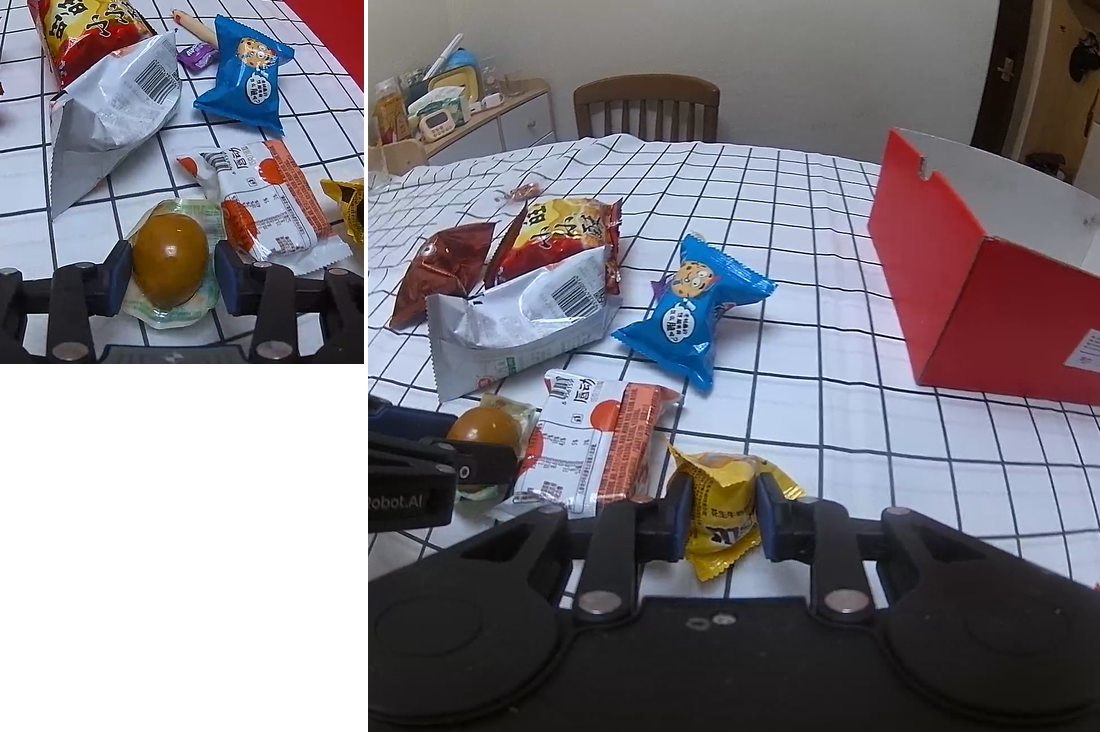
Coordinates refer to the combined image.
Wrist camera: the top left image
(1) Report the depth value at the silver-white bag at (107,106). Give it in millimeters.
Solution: 199
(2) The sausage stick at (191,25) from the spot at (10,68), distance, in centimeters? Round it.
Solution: 16
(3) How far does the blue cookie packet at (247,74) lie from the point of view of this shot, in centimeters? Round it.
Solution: 22
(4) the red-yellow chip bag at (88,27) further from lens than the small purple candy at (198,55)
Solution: No
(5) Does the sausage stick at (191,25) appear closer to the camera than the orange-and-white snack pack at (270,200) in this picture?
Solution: No
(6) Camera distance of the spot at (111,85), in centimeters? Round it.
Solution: 20
